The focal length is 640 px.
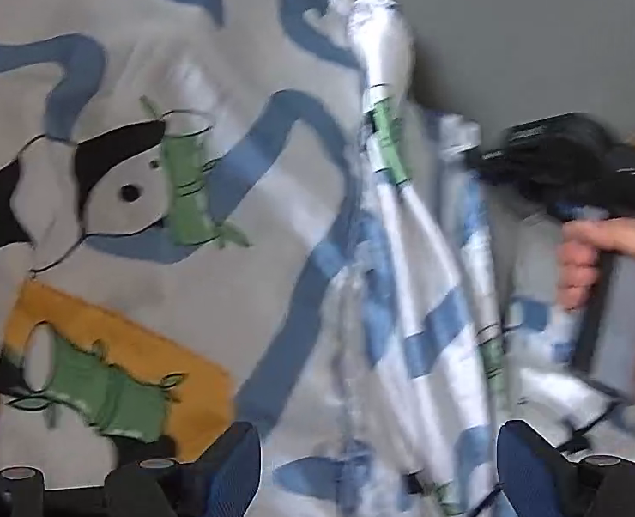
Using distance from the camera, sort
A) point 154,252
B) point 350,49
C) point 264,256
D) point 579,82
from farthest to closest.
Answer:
point 579,82 → point 350,49 → point 264,256 → point 154,252

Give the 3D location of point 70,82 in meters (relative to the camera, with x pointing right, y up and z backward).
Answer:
(-0.095, 0.067, -0.225)

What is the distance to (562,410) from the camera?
0.412m

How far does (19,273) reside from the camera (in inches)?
7.30

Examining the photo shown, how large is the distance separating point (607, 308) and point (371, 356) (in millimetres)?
149

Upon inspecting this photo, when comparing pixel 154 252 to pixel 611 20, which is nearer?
pixel 154 252

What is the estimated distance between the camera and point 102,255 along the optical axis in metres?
0.214

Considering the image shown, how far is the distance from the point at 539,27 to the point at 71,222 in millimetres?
390

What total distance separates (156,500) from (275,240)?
200mm

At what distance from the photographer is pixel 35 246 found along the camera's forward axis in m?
0.194

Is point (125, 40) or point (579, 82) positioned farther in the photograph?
point (579, 82)

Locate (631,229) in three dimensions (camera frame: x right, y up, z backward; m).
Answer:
(0.187, 0.019, -0.351)

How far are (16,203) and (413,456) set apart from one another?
0.206 m

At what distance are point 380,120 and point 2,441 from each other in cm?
28.1

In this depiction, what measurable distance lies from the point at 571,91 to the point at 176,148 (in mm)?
364

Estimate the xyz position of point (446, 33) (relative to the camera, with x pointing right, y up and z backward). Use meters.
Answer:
(0.093, 0.168, -0.451)

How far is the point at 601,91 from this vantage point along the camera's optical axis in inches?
19.24

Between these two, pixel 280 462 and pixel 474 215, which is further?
pixel 474 215

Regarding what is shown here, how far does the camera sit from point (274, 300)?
269 mm

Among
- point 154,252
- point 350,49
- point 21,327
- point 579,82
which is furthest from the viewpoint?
point 579,82

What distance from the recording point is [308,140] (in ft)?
1.069

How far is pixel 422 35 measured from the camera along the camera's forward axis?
450 millimetres

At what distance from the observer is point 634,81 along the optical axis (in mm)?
485
